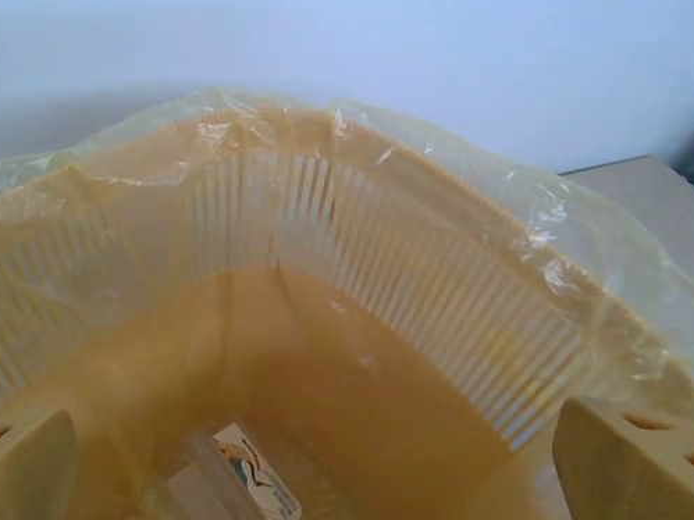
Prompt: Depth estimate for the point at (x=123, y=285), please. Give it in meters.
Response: 0.248 m

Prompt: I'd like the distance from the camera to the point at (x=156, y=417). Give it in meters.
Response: 0.344 m

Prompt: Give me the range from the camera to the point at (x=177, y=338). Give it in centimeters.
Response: 31.1 cm

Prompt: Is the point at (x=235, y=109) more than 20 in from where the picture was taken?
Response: No

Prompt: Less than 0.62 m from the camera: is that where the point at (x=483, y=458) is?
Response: Yes

